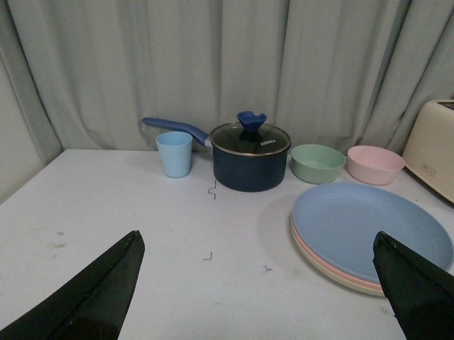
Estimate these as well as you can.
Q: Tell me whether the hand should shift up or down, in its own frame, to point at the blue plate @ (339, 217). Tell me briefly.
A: Move the gripper down.
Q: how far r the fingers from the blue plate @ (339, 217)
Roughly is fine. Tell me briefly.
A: I'd put it at 44 cm.
